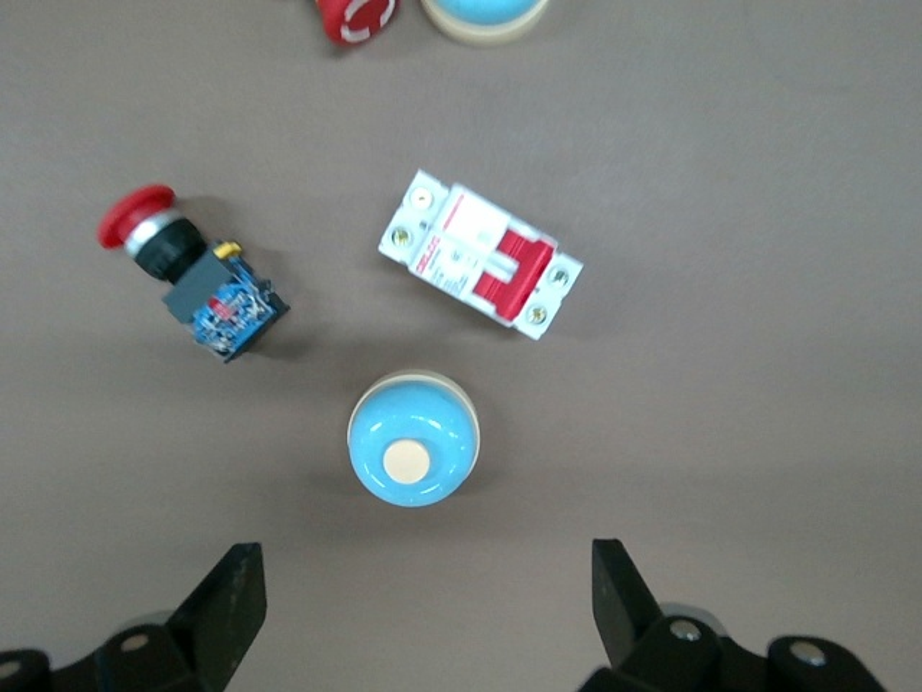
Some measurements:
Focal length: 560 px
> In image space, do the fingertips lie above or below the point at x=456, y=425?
below
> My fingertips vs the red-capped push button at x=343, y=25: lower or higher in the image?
lower
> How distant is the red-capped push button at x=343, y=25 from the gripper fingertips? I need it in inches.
8.2 in
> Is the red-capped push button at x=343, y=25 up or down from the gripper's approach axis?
up
